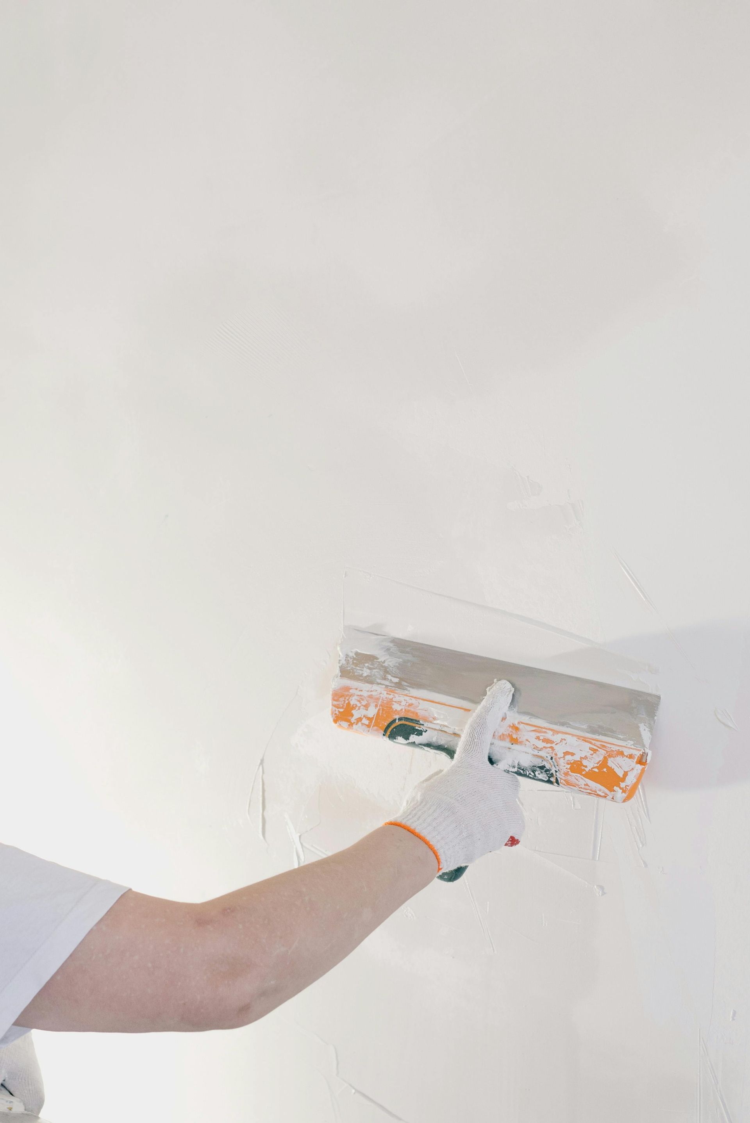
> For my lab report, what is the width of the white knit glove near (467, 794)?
105 mm
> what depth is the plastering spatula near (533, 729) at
959 mm
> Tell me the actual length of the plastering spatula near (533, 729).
339 mm
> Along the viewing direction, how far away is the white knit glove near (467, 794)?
926 mm
